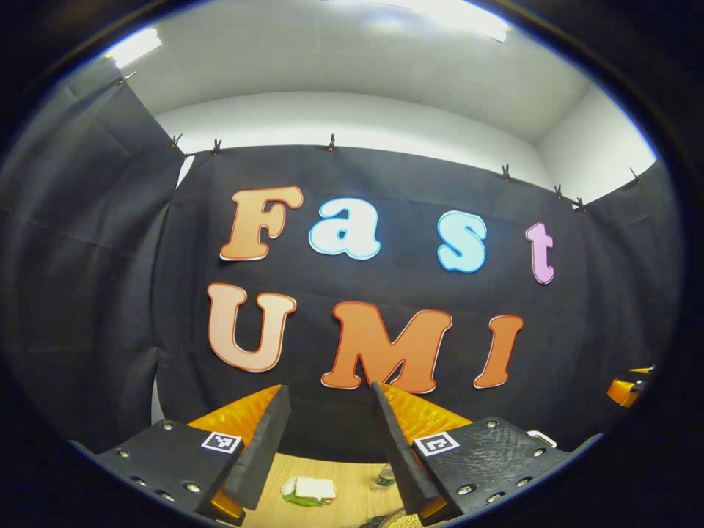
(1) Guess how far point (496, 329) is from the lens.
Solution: around 595 millimeters
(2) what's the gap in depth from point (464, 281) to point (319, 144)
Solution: around 164 millimeters
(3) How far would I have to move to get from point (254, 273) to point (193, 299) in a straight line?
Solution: around 250 millimeters
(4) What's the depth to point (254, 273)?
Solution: around 619 millimeters
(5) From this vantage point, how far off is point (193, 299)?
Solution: around 613 millimeters
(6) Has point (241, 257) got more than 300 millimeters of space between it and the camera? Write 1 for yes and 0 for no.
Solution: 1
